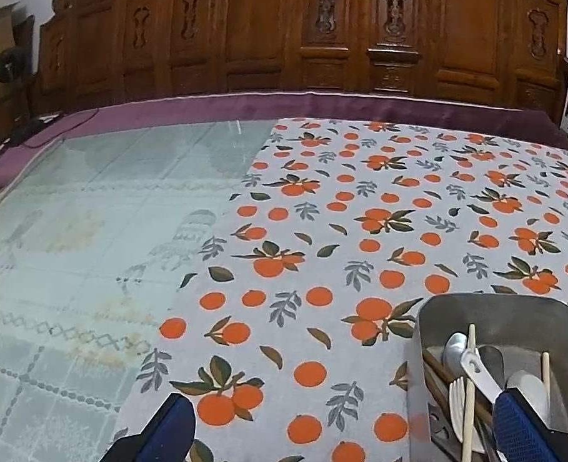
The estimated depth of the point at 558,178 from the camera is 465 millimetres.
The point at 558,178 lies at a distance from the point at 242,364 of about 515 millimetres.
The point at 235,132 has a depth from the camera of 624 millimetres.
